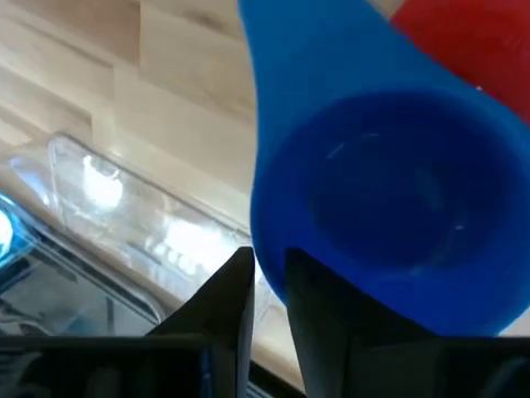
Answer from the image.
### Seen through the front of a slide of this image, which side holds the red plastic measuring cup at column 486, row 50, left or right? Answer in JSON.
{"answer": "right"}

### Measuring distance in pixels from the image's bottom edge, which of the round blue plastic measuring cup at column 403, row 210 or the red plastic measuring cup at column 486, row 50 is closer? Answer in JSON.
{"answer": "the round blue plastic measuring cup"}

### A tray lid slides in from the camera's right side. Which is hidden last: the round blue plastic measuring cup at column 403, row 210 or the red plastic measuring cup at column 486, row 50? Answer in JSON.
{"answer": "the round blue plastic measuring cup"}

